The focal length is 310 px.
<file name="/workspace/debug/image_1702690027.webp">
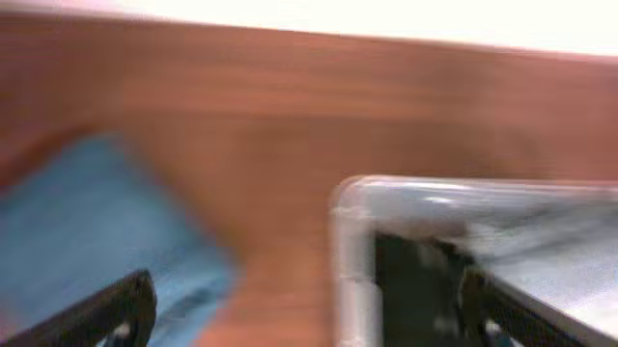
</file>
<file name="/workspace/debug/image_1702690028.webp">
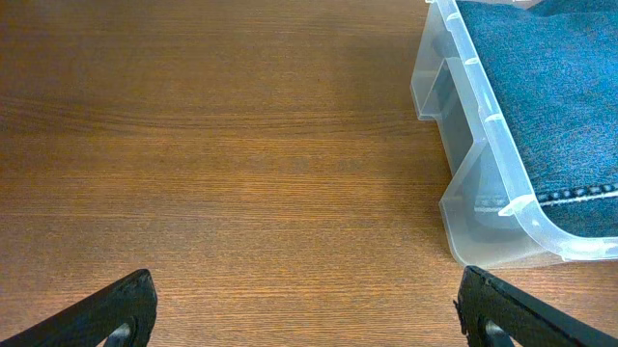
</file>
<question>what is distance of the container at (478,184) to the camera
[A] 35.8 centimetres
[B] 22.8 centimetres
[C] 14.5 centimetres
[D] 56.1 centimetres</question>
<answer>B</answer>
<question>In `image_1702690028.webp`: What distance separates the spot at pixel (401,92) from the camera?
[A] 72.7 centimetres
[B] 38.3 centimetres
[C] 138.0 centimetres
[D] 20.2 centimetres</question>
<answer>B</answer>
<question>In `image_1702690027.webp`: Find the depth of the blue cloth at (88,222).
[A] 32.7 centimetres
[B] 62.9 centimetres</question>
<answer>A</answer>
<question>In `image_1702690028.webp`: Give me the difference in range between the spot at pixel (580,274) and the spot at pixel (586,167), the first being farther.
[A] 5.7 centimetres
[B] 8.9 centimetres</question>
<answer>B</answer>
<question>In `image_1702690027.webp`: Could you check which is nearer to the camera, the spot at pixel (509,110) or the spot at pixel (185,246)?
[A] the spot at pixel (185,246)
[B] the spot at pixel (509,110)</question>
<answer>A</answer>
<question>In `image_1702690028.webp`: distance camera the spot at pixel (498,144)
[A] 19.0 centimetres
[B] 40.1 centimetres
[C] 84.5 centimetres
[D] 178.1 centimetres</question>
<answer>A</answer>
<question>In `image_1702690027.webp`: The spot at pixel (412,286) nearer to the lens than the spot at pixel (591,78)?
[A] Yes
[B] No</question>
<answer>A</answer>
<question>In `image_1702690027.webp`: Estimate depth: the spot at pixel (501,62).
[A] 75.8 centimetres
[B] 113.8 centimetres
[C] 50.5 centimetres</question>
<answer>C</answer>
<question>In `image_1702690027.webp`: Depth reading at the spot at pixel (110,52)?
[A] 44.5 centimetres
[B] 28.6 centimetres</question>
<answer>A</answer>
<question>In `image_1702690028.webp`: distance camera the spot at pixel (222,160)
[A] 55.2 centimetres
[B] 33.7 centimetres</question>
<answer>B</answer>
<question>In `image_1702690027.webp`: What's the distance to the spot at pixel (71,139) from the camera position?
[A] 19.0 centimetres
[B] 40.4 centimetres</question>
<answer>B</answer>
